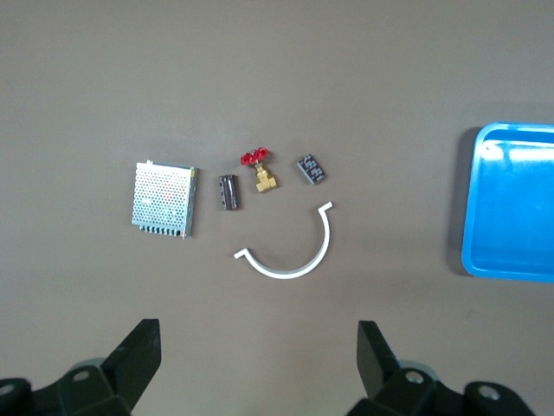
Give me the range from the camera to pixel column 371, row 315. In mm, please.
626 millimeters.
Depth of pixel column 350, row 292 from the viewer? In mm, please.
625 millimeters.
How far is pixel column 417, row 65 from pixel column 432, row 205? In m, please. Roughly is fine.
0.25 meters.
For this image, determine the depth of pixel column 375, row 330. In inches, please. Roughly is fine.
5 inches.
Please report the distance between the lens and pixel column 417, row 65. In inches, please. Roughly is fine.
23 inches.
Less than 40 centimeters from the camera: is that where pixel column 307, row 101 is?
No.
